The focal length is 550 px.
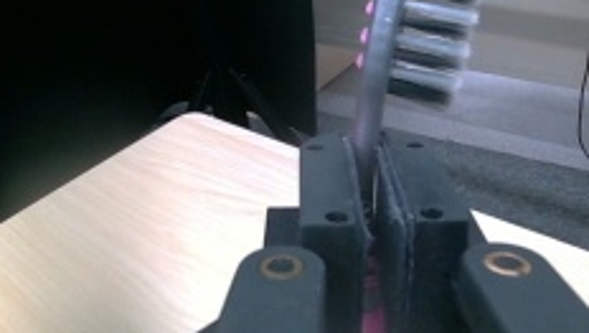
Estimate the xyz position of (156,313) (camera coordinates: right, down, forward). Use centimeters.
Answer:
(-11.6, 12.4, 47.3)

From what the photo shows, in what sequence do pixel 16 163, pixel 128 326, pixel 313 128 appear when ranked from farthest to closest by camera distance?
pixel 313 128 > pixel 16 163 > pixel 128 326

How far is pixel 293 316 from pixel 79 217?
1.927ft

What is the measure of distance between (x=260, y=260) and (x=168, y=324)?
0.42 metres

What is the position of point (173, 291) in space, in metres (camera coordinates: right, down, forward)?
(-0.105, 0.109, 0.492)

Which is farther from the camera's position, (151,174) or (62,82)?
(62,82)

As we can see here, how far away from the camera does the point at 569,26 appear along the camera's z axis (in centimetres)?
135.2

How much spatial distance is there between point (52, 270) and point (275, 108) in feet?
3.97

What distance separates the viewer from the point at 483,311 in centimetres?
6.4

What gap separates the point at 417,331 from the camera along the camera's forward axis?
0.08 m

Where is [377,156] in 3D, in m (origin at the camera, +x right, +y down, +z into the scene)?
(0.015, -0.002, 0.098)

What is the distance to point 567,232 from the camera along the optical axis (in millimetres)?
1396

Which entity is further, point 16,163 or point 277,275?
point 16,163

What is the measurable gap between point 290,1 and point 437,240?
1.44 metres

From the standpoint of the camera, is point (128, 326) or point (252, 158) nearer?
point (128, 326)

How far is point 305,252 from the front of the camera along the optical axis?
0.242 feet

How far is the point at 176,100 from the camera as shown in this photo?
1771mm

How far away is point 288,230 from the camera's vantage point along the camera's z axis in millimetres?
90

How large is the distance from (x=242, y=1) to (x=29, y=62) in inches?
22.77

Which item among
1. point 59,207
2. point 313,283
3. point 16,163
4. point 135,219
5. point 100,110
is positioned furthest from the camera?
point 100,110

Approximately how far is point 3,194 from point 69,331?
43.73 inches

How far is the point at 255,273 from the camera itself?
7.0 cm

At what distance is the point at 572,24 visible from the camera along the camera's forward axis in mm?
1344
